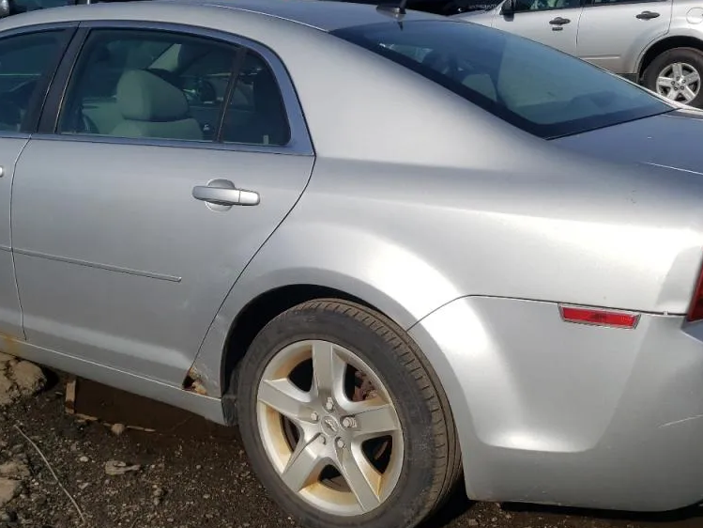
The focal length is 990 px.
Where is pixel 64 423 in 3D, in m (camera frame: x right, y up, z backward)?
(-1.14, -0.63, -3.85)

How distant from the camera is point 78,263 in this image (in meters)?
3.40

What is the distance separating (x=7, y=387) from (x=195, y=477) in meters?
1.21

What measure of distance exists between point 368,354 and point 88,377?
1.33 metres

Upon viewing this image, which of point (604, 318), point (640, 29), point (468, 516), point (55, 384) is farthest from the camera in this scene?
point (640, 29)

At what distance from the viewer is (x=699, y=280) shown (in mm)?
2397

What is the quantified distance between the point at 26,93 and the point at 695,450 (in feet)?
8.82

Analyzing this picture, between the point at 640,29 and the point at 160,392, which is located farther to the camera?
the point at 640,29

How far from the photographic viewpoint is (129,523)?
3118 mm

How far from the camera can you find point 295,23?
10.7 ft

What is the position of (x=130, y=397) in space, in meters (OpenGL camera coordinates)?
(-0.93, -0.57, -4.13)

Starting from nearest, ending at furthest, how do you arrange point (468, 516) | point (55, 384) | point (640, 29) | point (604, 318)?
1. point (604, 318)
2. point (468, 516)
3. point (55, 384)
4. point (640, 29)

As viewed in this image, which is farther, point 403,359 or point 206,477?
point 206,477

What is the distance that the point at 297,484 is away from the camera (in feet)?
9.91

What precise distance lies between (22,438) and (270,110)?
5.33 ft

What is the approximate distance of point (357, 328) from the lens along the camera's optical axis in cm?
277

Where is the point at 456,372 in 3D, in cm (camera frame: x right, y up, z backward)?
(28, -29, -263)

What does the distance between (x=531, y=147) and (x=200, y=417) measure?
1.86m

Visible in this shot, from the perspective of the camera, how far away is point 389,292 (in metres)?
2.69

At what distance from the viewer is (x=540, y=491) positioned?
2704mm

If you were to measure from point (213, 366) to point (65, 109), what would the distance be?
117cm

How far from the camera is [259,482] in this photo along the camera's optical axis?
3.30 m
